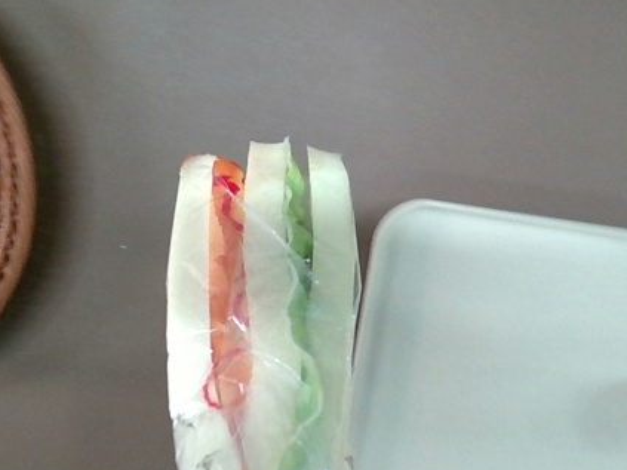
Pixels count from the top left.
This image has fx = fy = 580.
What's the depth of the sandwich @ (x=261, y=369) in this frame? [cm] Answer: 13.5 centimetres
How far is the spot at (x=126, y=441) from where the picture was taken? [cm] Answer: 42.8 centimetres
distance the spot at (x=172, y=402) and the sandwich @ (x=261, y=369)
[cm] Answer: 2.3 centimetres
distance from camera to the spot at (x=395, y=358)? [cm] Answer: 40.7 centimetres
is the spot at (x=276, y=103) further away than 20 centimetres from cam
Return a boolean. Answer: True
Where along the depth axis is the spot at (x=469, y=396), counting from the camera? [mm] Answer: 410 millimetres
